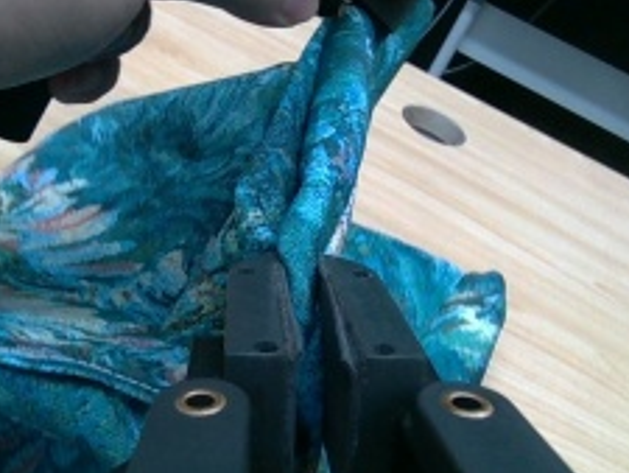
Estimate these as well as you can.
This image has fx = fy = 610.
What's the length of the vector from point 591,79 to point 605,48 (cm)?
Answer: 10.6 cm.
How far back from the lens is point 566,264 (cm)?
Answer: 37.7 cm.
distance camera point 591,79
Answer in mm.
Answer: 1719 mm.
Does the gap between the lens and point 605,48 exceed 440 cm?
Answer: No.
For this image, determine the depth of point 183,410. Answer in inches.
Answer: 2.6 in.
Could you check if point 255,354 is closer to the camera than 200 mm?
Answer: Yes.
